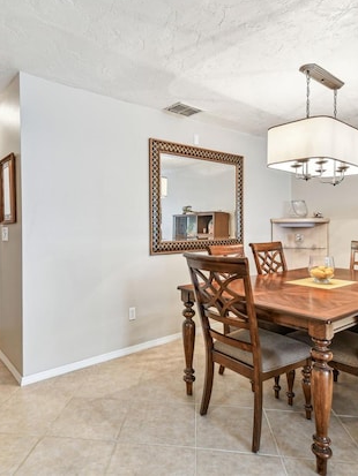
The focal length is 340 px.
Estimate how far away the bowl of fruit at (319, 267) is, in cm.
243.0
